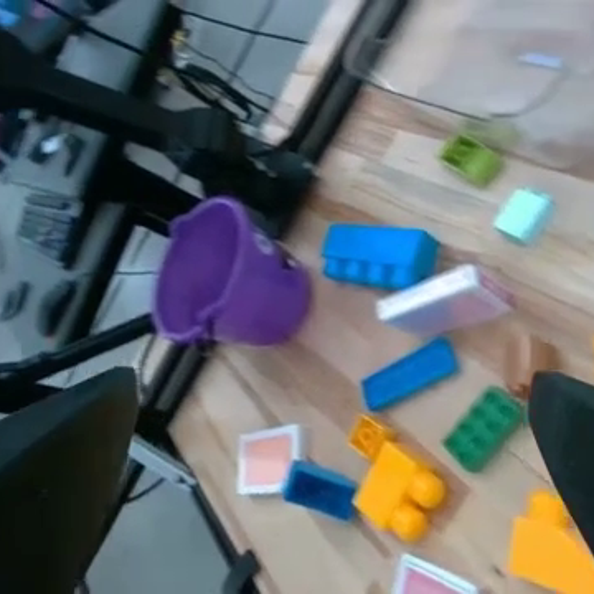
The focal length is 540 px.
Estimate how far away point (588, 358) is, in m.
0.397
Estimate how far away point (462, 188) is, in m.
0.530
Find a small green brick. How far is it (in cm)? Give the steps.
Location: (492, 419)
Edge pixels: (458, 460), (511, 397)
Size in pixels = √((511 - 458)² + (460 - 397)²) = 82 px
Real size ≈ 6.5 cm
Depth = focal length × real size / size in pixels = 540 × 6.5 / 82 = 42.8 cm
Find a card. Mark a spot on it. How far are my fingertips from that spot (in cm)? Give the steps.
Where the fingertips would meet: at (338, 392), depth ≈ 10.9 cm
Card: at (273, 446), depth ≈ 58.3 cm
Ahead = object depth - fingertip depth = 58.3 - 10.9 = 47.4 cm
Right of the fingertips ≈ -2.5 cm
Down from the fingertips ≈ 14.0 cm
Total distance = √(ahead² + right² + down²) = √(47.4² + (-2.5)² + 14.0²) = 49.5 cm
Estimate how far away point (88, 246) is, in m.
1.044
